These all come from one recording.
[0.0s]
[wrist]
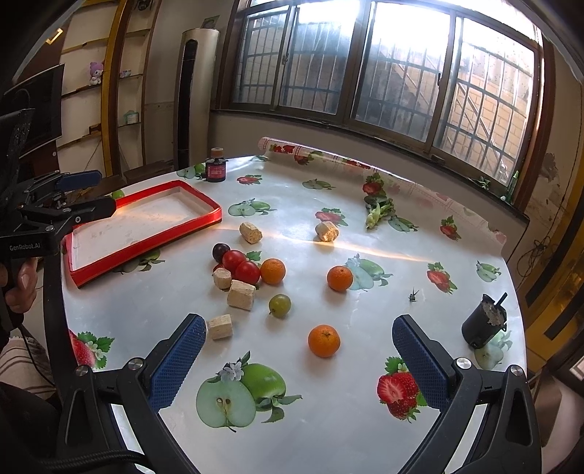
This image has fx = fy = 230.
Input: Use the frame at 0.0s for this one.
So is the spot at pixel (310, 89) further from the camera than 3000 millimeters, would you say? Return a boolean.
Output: False
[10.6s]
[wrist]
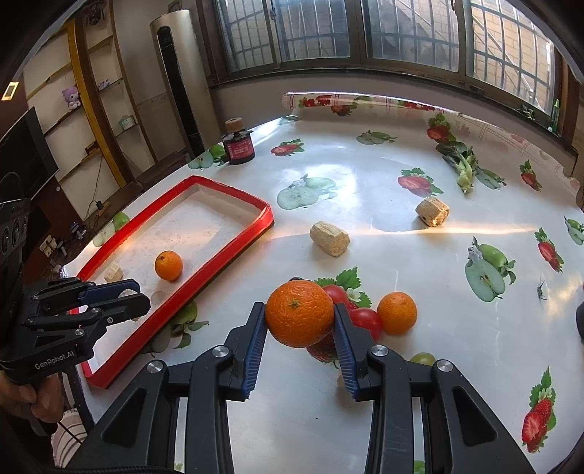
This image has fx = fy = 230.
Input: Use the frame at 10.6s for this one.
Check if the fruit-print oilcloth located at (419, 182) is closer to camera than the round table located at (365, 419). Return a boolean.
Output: False
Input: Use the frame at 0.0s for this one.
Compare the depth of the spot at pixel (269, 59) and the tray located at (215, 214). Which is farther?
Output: The spot at pixel (269, 59)
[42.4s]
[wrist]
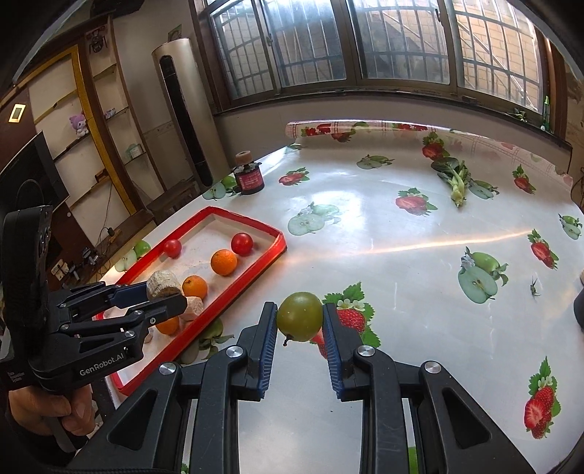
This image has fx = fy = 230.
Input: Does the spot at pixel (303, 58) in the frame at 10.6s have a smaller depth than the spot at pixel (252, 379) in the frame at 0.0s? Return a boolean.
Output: False
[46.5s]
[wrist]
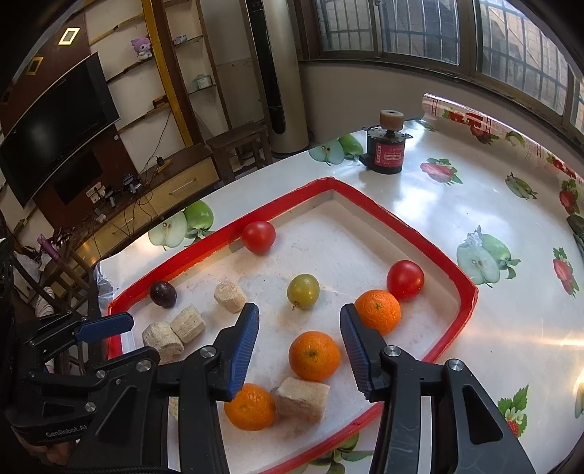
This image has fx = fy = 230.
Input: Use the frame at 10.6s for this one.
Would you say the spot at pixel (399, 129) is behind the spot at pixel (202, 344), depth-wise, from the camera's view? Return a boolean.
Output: True
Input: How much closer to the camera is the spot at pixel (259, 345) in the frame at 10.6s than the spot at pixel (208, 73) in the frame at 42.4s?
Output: 1386 millimeters
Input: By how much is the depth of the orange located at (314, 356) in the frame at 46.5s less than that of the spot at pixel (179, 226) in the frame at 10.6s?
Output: 174 millimeters
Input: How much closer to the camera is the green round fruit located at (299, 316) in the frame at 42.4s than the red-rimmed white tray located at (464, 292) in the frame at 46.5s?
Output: 35 millimeters
